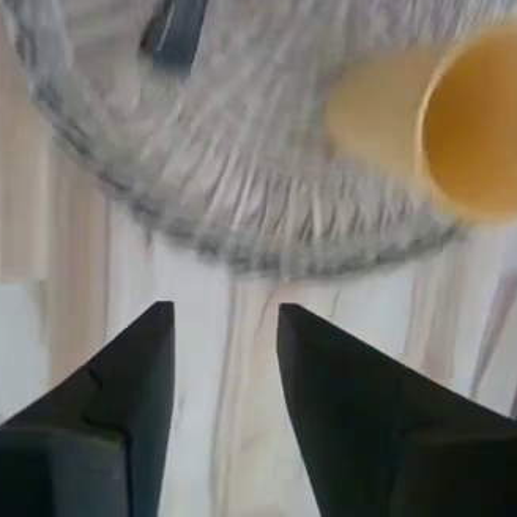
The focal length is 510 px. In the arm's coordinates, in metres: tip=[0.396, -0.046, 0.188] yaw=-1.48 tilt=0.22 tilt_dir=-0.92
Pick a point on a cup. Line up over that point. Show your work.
Cup: at (500, 115)
Where the gripper would land: (138, 191)
Error right in the image ≈ 0.164 m
Error up in the image ≈ 0.043 m
Image right, in the arm's axes = (cos(yaw), sin(yaw)) = (cos(-1.48), sin(-1.48)) = (0.091, -0.996)
Image up, in the arm's axes = (-sin(yaw), cos(yaw)) = (0.996, 0.091)
Move = error right × image right + error up × image up = 0.164 × (0.091, -0.996) + 0.043 × (0.996, 0.091) = (0.058, -0.159) m
Goal = tip + move = (0.396, -0.046) + (0.058, -0.159) = (0.454, -0.205) m
Distance to move = √(0.058² + (-0.159)²) = 0.169 m
Already lined up (within 0.02 m)? 0.169 ≥ 0.02, so no
